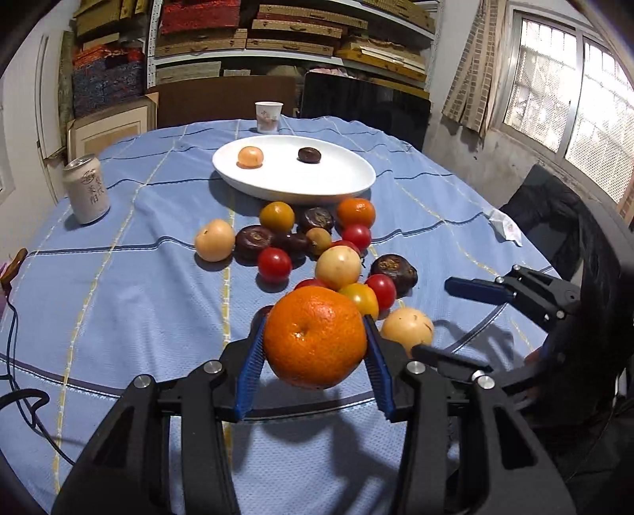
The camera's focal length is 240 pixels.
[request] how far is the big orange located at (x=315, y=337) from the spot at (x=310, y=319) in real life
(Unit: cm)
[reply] 0.7 cm
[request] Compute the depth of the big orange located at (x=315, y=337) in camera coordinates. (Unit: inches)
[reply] 3.6 in
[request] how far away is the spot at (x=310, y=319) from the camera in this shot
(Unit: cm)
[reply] 9.4 cm
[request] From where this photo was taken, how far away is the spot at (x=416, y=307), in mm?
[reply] 215 mm
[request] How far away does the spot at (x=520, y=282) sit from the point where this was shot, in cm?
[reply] 15.0 cm
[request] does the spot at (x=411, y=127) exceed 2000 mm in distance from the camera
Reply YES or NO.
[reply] NO
